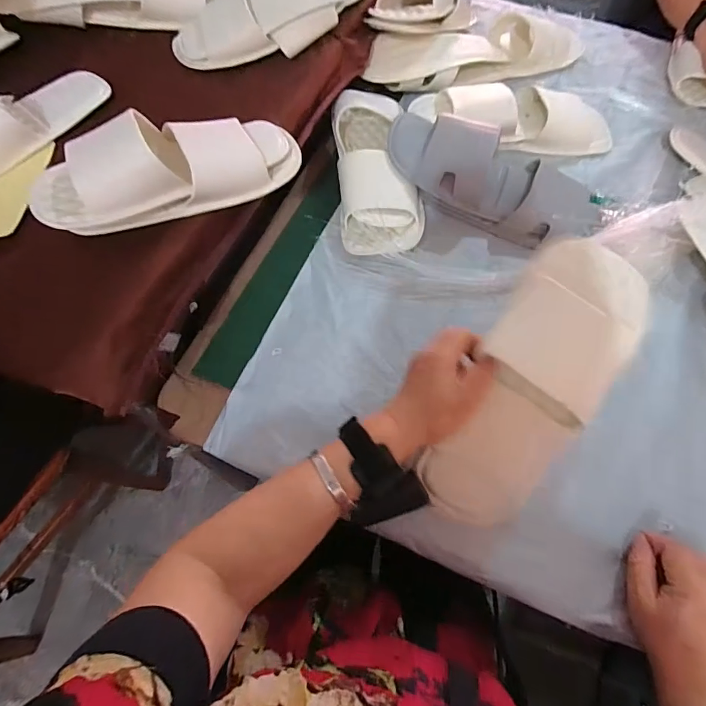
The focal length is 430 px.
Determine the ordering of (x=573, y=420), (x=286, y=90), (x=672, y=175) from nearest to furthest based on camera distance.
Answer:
1. (x=573, y=420)
2. (x=286, y=90)
3. (x=672, y=175)

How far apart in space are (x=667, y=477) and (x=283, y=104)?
0.621 m

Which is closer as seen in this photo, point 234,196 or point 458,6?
point 234,196

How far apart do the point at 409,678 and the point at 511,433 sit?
19.5cm

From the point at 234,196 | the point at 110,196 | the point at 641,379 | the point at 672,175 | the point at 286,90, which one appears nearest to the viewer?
the point at 110,196

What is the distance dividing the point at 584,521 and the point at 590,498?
0.089 feet

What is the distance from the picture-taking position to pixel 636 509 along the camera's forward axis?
17.55 inches

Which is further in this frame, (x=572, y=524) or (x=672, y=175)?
(x=672, y=175)

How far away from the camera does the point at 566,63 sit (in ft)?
2.407

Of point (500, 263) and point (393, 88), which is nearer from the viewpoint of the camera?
point (500, 263)

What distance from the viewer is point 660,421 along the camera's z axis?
0.481m

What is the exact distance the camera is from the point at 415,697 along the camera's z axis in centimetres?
26.2

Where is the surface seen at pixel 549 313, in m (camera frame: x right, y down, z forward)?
(0.163, -0.033, 0.360)

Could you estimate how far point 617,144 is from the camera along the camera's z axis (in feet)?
2.228

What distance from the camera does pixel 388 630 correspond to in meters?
0.404

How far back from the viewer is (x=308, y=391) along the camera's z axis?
481 millimetres

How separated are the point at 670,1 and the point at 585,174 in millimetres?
427

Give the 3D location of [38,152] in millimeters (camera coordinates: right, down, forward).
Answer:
(-352, -224, 484)

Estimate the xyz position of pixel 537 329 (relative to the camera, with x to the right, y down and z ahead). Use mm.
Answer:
(154, -20, 362)

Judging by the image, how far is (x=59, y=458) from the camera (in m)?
0.744

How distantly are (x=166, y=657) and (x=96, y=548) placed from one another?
96.1 centimetres

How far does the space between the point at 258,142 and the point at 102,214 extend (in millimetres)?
170

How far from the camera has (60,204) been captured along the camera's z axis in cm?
40.4
